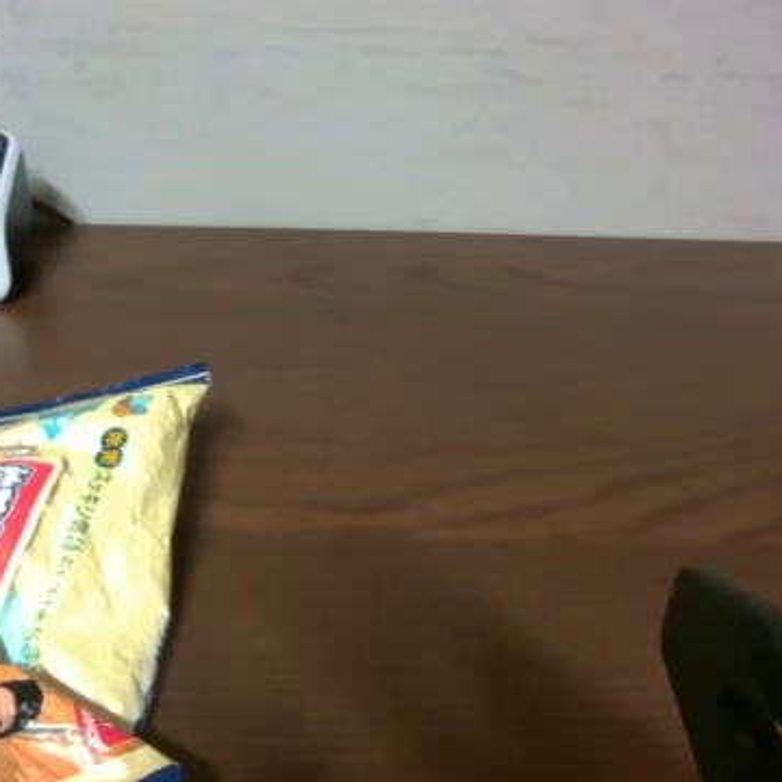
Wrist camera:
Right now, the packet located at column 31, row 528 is 7.0 inches from the gripper tips.
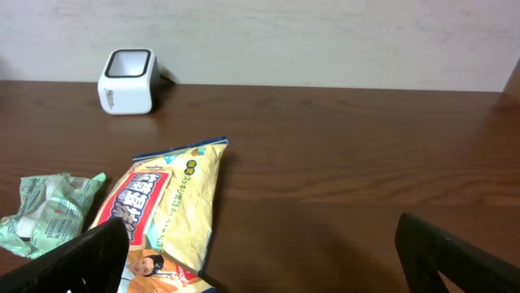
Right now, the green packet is 10.0 inches from the gripper tips.
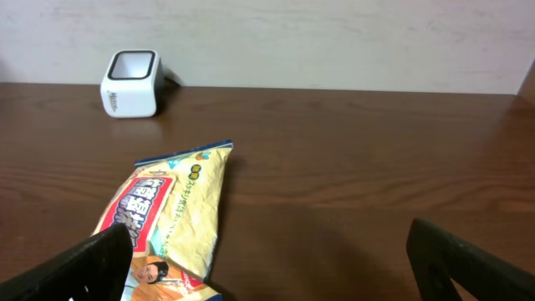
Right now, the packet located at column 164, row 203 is 7.0 inches from the gripper tips.
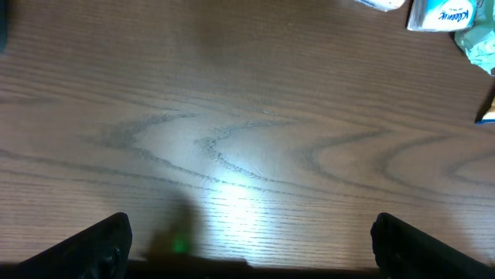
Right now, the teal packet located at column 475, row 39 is 11.2 inches from the gripper tips.
